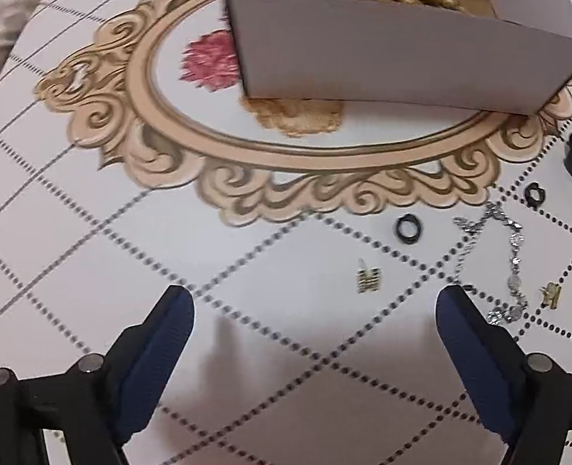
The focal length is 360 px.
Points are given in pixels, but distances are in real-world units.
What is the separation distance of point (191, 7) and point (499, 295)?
0.253 meters

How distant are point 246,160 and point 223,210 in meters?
0.027

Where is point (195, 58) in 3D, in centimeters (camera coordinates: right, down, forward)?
(-5.5, -10.0, 18.9)

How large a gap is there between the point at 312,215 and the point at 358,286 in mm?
38

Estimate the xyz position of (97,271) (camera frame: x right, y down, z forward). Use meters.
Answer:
(-0.093, 0.021, 0.160)

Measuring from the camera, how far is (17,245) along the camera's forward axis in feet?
0.539

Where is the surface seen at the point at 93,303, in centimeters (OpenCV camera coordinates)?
(-9.4, 3.7, 15.6)

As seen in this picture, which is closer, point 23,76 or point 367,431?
point 367,431

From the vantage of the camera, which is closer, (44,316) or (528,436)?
(528,436)

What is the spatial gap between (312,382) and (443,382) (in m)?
0.059

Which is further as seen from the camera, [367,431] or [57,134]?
[57,134]

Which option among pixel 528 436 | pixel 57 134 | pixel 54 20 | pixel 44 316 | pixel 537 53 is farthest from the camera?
pixel 54 20

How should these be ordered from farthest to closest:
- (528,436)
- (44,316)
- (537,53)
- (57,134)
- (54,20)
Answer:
(54,20), (57,134), (44,316), (537,53), (528,436)

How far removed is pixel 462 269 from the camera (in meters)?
0.154

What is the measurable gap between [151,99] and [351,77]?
0.364 feet

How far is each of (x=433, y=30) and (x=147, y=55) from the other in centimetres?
16.7

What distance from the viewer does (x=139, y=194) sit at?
169 millimetres

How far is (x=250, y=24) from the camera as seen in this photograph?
0.127 m

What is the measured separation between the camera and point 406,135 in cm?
17.1

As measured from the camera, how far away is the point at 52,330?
15.3 cm

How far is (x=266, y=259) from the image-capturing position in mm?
159

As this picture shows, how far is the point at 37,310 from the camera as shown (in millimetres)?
155

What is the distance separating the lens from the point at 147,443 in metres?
0.139
